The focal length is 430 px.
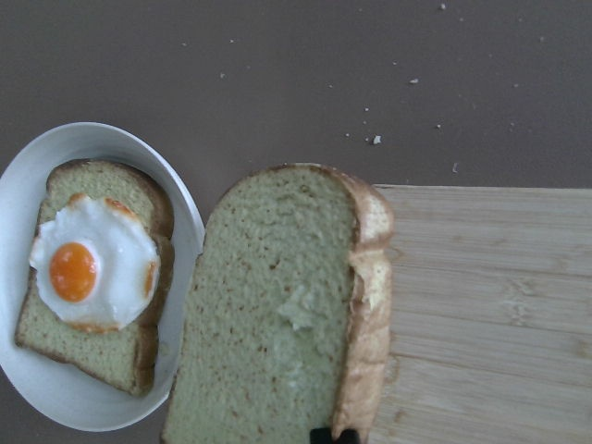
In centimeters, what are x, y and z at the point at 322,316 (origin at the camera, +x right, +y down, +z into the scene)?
(0.8, 3.1, 13.8)

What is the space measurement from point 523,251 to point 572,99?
80 mm

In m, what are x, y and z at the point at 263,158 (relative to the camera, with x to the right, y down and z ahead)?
(-0.021, -0.039, 0.269)

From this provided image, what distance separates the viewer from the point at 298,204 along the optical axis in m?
0.149

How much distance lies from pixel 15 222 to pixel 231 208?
0.245 m

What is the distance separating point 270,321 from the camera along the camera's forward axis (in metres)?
0.149

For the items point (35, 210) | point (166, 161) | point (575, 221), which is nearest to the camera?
point (575, 221)

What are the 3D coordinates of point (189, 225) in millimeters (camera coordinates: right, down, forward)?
(-70, 3, 279)

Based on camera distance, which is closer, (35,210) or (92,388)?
(92,388)

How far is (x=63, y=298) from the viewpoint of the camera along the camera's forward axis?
0.285 meters

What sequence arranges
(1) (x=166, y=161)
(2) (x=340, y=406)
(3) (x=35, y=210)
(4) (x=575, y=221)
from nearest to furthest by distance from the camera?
(2) (x=340, y=406) → (4) (x=575, y=221) → (1) (x=166, y=161) → (3) (x=35, y=210)

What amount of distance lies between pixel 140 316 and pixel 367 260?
0.190 metres

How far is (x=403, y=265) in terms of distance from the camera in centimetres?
21.8

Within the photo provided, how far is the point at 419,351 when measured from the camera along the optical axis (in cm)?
21.3

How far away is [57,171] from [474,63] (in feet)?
0.912

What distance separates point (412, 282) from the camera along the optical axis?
8.51 inches

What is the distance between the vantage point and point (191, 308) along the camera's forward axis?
174 millimetres

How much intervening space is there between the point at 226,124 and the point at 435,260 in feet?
0.513

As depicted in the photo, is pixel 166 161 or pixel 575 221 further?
pixel 166 161

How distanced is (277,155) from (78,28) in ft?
0.654

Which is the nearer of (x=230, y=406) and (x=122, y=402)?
(x=230, y=406)

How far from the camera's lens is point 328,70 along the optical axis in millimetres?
253

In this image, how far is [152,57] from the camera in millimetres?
301
